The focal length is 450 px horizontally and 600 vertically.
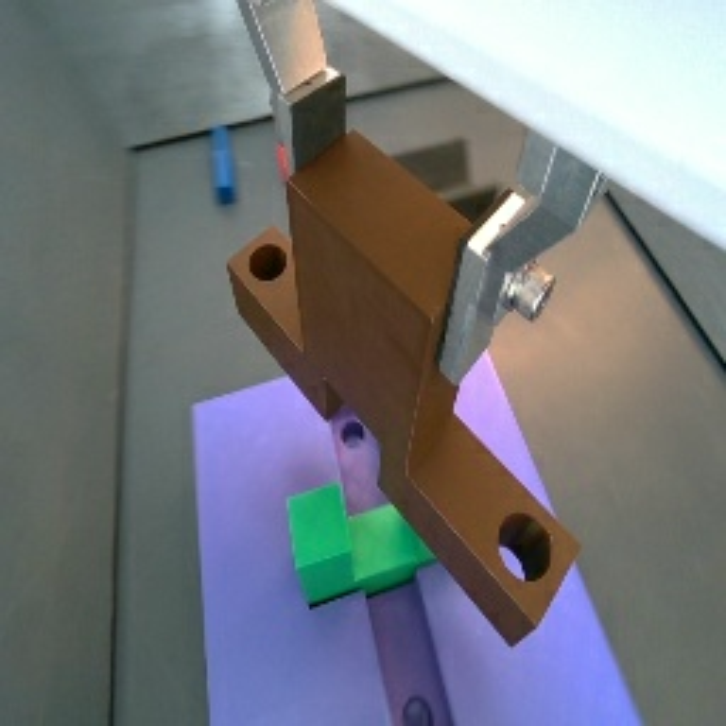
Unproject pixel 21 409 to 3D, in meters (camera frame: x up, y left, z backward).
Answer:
(-0.024, 0.247, -0.326)

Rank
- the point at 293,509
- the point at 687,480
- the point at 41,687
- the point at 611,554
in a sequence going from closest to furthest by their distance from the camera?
the point at 293,509
the point at 41,687
the point at 611,554
the point at 687,480

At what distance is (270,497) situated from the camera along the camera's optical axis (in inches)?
11.89

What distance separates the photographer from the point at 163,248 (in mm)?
489

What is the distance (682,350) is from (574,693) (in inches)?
11.30

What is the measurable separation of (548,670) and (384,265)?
21.9cm

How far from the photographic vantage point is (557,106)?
2.58 inches

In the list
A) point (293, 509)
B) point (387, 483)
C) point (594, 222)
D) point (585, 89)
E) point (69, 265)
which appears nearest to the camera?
point (585, 89)

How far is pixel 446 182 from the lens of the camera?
507 millimetres

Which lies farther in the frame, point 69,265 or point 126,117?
point 126,117

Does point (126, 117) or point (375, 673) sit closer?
point (375, 673)

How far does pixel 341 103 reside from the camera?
156 millimetres

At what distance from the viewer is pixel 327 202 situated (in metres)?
0.148

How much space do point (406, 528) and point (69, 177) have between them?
0.437 meters

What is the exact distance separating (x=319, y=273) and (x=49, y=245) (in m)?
0.364

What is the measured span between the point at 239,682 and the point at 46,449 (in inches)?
7.93

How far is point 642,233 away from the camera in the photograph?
1.533 feet

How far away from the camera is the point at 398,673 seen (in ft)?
0.897

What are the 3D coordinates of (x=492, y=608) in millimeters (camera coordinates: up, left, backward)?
(-76, -57, -184)

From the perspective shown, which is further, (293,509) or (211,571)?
(211,571)

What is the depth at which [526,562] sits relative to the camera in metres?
0.200

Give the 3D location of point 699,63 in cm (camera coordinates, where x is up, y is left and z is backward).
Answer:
(2.8, -4.3, -5.5)

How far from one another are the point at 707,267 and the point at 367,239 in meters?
0.437
